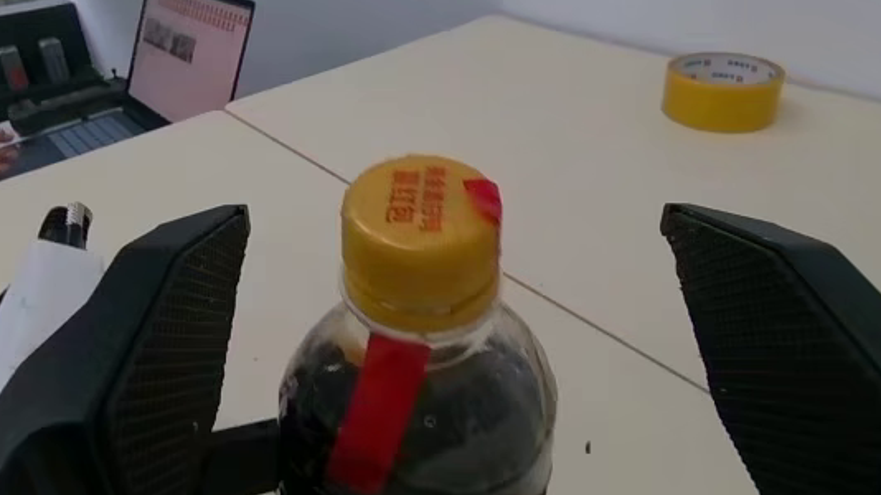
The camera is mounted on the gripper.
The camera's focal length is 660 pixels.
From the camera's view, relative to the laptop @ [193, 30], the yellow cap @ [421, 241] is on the right.
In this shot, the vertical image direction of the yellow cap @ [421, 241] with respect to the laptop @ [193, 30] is down.
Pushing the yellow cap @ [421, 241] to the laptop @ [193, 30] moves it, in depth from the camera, farther
